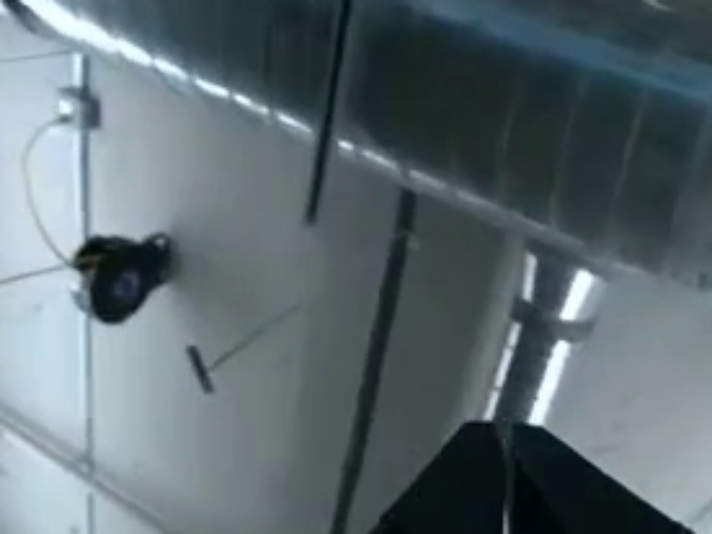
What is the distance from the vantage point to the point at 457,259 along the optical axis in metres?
1.30

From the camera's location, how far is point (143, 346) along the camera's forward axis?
1755 mm

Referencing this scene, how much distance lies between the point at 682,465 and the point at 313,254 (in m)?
0.69

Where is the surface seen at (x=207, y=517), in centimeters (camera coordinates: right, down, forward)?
(-31.8, 54.2, 181.0)

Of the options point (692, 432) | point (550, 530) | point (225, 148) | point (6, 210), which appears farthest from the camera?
point (6, 210)

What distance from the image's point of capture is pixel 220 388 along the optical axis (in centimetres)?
167.3

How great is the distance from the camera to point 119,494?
75.96 inches

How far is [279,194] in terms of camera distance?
1.45 m

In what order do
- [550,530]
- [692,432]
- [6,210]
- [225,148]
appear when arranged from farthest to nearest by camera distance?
[6,210], [225,148], [692,432], [550,530]

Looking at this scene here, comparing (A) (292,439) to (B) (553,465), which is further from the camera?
(A) (292,439)

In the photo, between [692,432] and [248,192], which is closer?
[692,432]

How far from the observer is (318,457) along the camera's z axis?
1588 millimetres

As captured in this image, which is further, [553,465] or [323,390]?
[323,390]

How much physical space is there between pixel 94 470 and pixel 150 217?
68.3 centimetres

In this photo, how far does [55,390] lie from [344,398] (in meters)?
0.80

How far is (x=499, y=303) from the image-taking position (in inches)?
50.44

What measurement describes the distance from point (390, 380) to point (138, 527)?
2.793 feet

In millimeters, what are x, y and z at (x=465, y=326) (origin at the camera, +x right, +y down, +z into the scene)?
(177, 95, 1324)

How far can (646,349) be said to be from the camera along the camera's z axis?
1112mm

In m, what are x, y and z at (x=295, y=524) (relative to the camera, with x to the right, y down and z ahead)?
(-0.121, 0.521, 1.677)

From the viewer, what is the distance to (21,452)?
2085mm

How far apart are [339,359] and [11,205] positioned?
0.83 metres

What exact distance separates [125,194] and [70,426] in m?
0.64
